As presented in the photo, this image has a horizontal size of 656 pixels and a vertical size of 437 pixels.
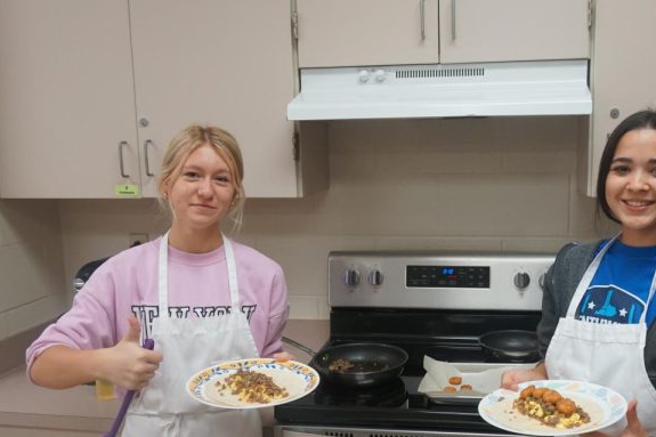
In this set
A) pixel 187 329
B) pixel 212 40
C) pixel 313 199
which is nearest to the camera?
pixel 187 329

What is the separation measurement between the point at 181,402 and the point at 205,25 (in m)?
1.06

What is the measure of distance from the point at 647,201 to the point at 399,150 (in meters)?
1.14

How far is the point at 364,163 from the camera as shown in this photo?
7.11 feet

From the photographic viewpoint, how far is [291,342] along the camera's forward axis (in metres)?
2.02

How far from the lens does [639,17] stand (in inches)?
62.8

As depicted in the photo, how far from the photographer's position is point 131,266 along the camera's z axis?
1.38m

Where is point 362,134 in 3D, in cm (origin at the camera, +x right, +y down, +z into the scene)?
(12, -28, 215)

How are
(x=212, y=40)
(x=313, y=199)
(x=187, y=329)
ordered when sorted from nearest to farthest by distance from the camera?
1. (x=187, y=329)
2. (x=212, y=40)
3. (x=313, y=199)

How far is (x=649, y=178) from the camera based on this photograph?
3.43 ft

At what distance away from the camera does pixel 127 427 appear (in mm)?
1397

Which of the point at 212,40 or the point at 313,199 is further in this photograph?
the point at 313,199

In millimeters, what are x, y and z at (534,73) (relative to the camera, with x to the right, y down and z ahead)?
(555, -388, 1686)

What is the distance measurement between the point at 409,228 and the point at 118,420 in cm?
114

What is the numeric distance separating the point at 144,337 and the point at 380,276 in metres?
0.86

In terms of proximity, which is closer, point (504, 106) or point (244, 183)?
point (504, 106)

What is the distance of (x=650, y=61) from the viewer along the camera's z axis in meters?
1.59

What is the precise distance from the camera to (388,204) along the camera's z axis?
2.16m

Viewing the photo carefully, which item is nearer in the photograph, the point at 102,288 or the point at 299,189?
the point at 102,288

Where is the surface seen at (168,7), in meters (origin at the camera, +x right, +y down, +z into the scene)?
(-0.44, -0.59, 1.89)

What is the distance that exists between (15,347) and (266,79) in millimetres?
1150

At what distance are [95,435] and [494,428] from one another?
1.04m

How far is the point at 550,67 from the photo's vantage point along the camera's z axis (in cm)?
168
